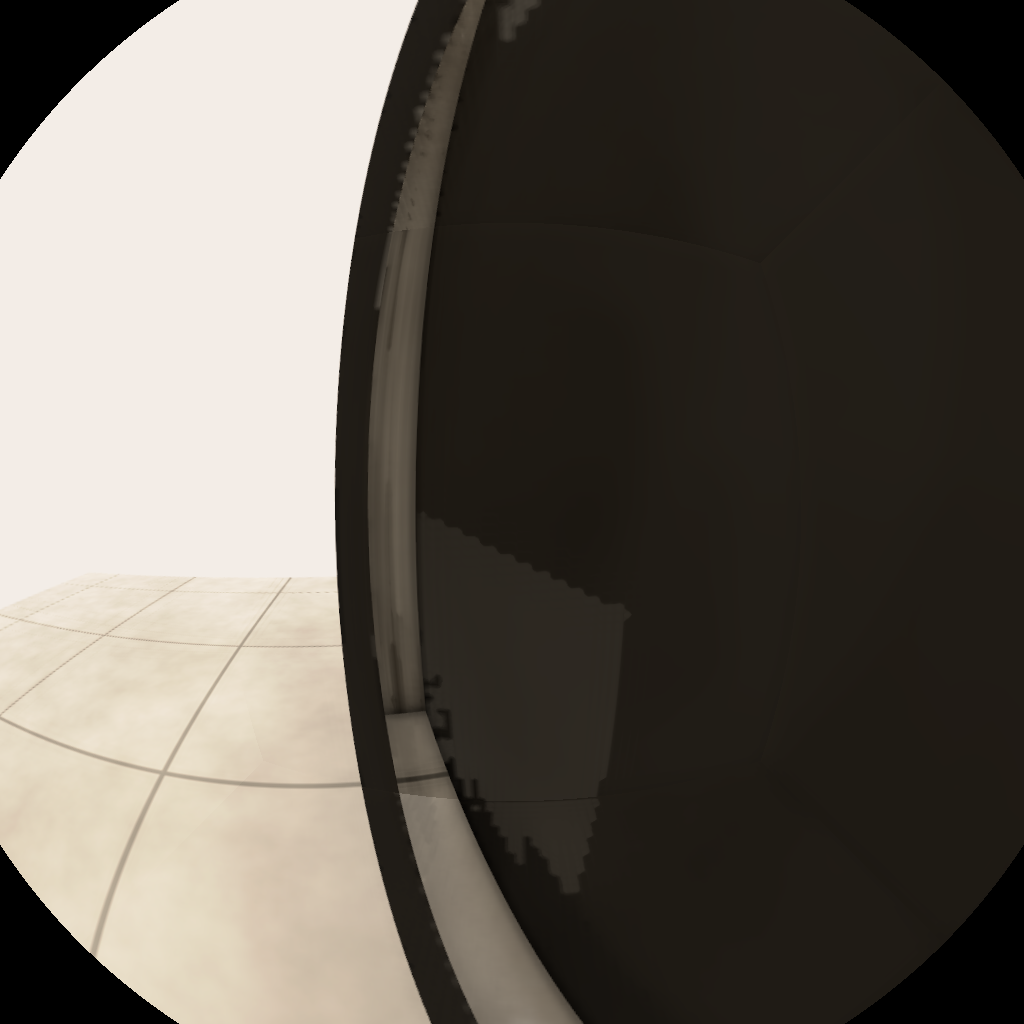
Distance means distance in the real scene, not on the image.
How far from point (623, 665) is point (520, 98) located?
31.6 cm

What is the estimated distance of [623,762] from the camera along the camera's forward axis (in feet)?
0.267

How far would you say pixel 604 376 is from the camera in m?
0.092

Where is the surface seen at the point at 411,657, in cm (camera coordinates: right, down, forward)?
(-13.7, 19.8, 46.1)

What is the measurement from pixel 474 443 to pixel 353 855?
36.8 centimetres

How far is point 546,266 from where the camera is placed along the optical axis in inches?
4.67

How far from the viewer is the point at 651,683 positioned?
0.247ft

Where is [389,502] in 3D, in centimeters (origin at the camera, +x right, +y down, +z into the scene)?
(-15.2, -1.2, 43.8)

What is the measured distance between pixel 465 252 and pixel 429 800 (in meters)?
0.511

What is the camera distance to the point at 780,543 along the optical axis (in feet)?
0.158

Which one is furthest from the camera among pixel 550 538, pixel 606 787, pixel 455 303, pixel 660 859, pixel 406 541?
pixel 406 541

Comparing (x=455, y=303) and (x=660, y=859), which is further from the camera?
(x=455, y=303)

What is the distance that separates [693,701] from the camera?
63 millimetres

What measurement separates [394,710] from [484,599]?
1.267ft

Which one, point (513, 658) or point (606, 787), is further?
point (513, 658)

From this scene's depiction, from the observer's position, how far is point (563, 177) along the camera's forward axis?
0.100 meters

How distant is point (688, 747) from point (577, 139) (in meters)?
0.196

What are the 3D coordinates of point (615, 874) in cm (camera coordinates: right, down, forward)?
(3.4, 11.9, 7.5)

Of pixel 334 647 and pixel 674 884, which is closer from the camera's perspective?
pixel 674 884

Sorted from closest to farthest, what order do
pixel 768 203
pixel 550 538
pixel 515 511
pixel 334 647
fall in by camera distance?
pixel 768 203, pixel 550 538, pixel 515 511, pixel 334 647

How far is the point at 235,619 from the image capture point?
0.701 m

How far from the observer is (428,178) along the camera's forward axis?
0.405 m

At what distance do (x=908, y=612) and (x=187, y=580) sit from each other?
1.512 metres
